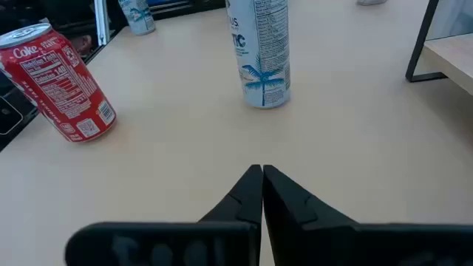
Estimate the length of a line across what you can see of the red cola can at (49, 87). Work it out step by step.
Real span: about 6.6 cm
Opposite edges: (32, 103), (80, 58)
Apparent span = sqrt((80 - 32)^2 + (103 - 58)^2) = 66 px
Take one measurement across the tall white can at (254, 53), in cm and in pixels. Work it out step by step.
Real span: about 5.5 cm
Opposite edges: (236, 54), (289, 52)
Apparent span = sqrt((289 - 236)^2 + (54 - 52)^2) = 53 px
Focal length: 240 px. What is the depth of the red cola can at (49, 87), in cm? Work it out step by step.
Distance from the camera = focal length * real span / apparent span = 240 * 6.6 / 66 = 24.0 cm
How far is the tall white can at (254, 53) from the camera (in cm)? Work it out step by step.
Distance from the camera = focal length * real span / apparent span = 240 * 5.5 / 53 = 24.9 cm
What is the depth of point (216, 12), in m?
0.60
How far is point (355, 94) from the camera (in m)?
0.27
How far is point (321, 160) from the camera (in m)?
0.21
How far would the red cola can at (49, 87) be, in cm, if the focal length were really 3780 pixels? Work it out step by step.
Distance from the camera = focal length * real span / apparent span = 3780 * 6.6 / 66 = 378.0 cm
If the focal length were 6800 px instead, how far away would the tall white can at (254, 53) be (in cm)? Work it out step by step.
Distance from the camera = focal length * real span / apparent span = 6800 * 5.5 / 53 = 705.7 cm
